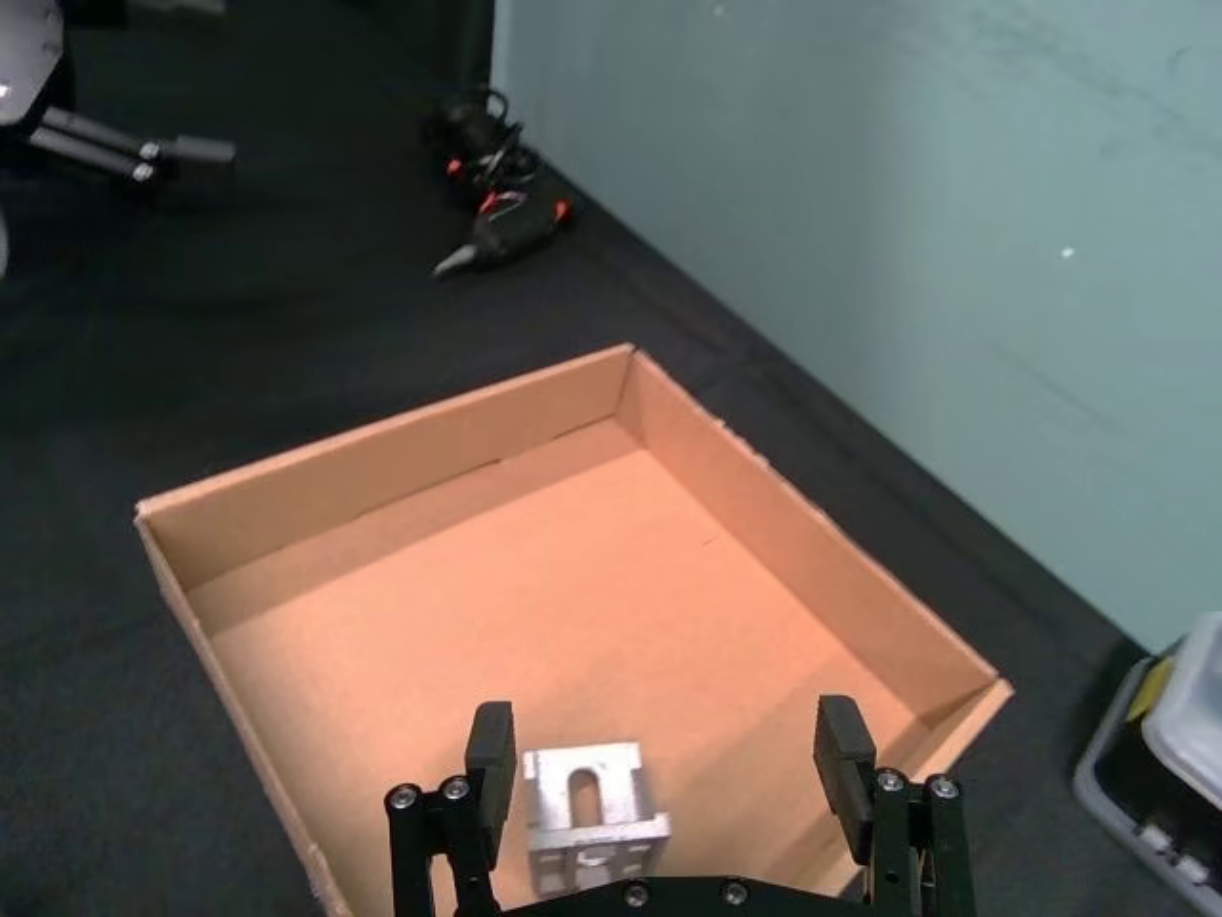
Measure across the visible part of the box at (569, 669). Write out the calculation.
Actual size ≈ 21.3 cm
Endpoints: (258, 772), (882, 567)
Size in the image = √((882 - 258)² + (772 - 567)²) = 657 px
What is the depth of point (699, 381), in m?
0.40
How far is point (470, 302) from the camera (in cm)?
40.1
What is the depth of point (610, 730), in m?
0.25
